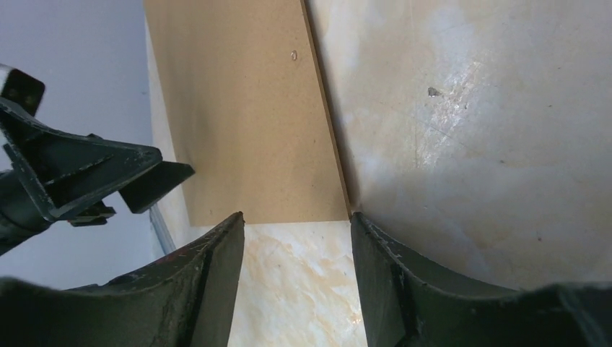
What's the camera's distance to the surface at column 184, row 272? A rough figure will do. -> 0.08m
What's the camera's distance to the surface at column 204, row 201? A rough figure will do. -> 0.33m
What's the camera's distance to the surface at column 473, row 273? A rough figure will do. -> 0.11m
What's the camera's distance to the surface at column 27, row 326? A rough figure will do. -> 0.04m
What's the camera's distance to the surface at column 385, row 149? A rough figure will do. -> 0.13m
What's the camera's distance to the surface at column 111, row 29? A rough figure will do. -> 0.46m
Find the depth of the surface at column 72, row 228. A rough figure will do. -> 0.60m
